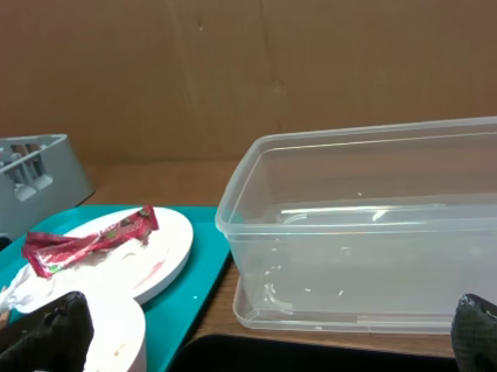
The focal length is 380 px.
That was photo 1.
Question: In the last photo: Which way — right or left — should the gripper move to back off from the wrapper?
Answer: Right.

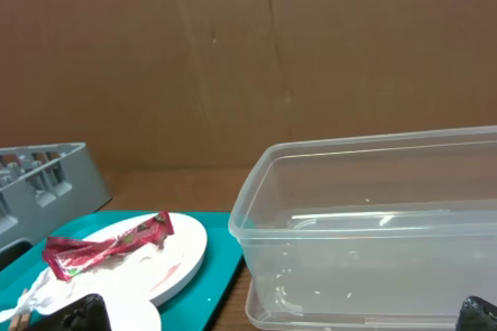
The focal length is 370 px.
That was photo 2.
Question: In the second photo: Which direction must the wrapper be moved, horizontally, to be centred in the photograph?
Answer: Right.

